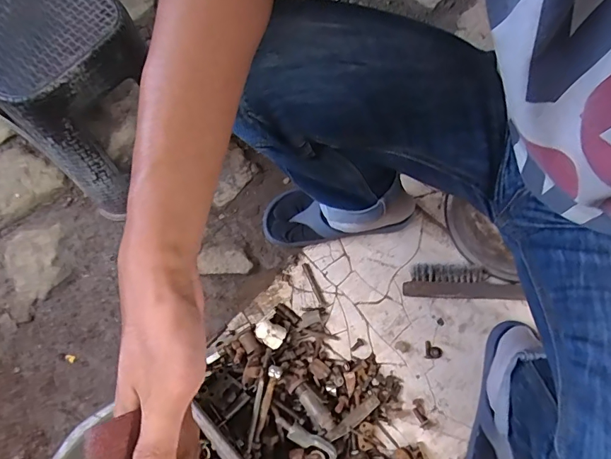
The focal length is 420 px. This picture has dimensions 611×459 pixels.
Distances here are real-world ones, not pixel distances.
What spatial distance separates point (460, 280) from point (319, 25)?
0.482 m

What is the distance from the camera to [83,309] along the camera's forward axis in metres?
0.728

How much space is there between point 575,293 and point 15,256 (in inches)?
33.22

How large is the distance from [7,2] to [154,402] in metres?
0.571

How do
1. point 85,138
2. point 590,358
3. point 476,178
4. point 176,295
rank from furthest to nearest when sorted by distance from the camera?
point 85,138 > point 476,178 > point 590,358 > point 176,295

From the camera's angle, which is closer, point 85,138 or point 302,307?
point 85,138

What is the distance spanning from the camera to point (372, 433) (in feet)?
2.085

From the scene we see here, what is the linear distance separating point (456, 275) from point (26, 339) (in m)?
0.729

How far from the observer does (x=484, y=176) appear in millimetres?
457

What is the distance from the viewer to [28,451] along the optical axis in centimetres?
67.1

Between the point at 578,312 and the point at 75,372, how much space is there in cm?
72.4

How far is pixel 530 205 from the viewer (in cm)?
44.9

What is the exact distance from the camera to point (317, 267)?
722mm

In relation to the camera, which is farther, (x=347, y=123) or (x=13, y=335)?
(x=13, y=335)

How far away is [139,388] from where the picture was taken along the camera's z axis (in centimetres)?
21.1

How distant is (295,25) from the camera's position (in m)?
0.307

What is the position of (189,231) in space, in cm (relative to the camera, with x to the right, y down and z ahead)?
(-6.9, 0.1, 25.1)

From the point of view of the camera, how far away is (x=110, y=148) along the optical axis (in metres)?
0.804

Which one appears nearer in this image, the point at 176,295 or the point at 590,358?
the point at 176,295

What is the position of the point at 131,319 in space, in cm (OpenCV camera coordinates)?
(-9.4, 4.8, 22.5)

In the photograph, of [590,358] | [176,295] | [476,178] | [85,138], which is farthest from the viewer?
[85,138]

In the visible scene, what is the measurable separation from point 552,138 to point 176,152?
0.922ft

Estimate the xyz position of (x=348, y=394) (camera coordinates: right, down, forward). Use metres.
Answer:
(0.066, 0.254, 0.647)
